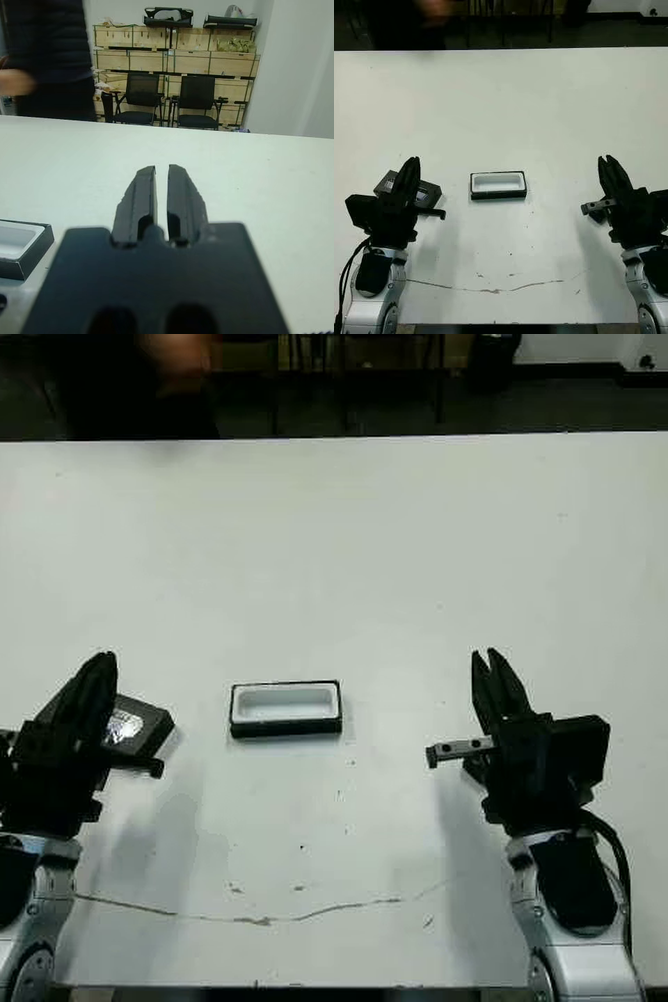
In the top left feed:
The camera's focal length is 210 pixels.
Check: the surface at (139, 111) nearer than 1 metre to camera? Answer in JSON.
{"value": false}
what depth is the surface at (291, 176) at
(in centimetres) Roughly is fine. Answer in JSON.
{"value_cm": 39}
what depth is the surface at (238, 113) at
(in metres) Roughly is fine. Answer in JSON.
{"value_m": 2.65}
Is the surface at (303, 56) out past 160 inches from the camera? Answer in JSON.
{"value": false}
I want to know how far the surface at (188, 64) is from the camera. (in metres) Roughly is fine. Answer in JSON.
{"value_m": 2.52}
